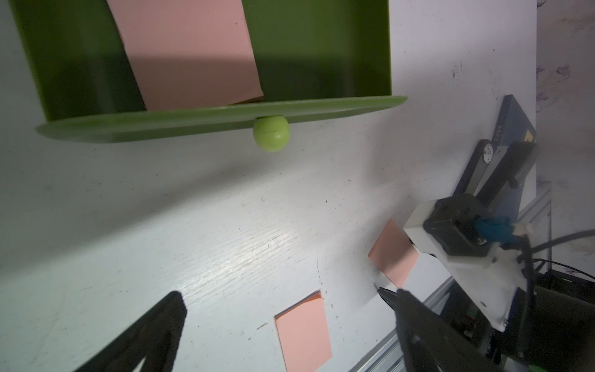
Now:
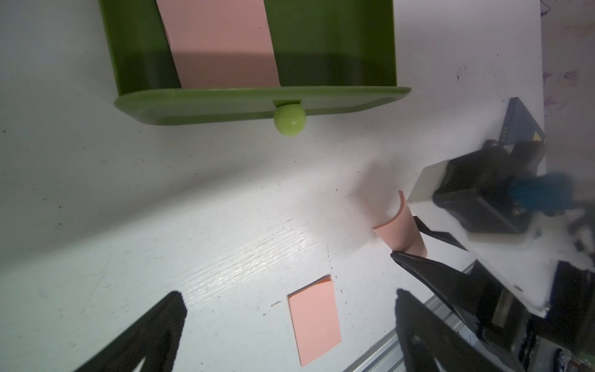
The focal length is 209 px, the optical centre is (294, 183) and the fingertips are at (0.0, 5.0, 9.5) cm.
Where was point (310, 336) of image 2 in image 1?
[300, 355]
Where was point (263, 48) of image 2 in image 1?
[240, 50]
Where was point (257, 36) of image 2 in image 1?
[233, 37]
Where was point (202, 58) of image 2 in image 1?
[167, 62]
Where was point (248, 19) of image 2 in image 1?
[222, 17]
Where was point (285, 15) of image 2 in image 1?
[266, 11]
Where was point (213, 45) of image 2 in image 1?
[180, 47]
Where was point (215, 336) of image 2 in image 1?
[195, 368]
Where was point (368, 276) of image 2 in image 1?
[359, 288]
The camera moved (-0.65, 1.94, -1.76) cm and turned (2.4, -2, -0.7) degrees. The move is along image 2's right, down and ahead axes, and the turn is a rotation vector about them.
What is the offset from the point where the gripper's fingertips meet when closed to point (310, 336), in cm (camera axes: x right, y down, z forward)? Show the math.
Match in image 1: (300, 355)
Lens distortion: small
Without the rotation = (300, 355) rotated by (-2.4, 2, 0.7) degrees = (305, 371)
Shift in y = 371 - 336 = 35 px
Pixels from centre = 371 - 183 = 188 px
Depth = (focal length * move down - pixels from centre * move ahead) / shift = (209 * 1.94 - 188 * (-1.76)) / 35 = (405.46 - (-330.88)) / 35 = 736.34 / 35 = 21.0 cm
Right of the camera ~ 1.7 cm
Down from the camera ~ 14.5 cm
Offset = (right, down, depth) - fingertips = (1.7, 14.5, 21.0) - (0.0, 5.0, 9.5) = (1.7, 9.5, 11.5) cm
Is that point where the fingertips would close? no
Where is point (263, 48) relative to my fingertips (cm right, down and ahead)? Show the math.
Match in image 1: (240, 50)
Lens distortion: small, but non-square pixels can throw off triangulation
Depth ~ 17.1 cm
Right of the camera ~ -2.5 cm
Down from the camera ~ -10.4 cm
Offset = (right, down, depth) - fingertips = (-2.5, -10.4, 17.1) - (0.0, 5.0, 9.5) = (-2.5, -15.4, 7.6) cm
Is that point where the fingertips would close? no
